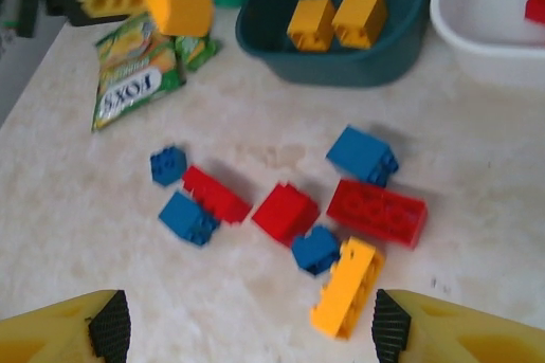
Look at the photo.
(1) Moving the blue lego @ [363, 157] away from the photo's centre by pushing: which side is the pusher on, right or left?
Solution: left
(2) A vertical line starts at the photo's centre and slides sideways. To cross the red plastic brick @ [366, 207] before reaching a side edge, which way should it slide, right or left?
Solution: right
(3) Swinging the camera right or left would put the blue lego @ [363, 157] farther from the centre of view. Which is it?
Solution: left
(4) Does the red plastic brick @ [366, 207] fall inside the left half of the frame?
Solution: no
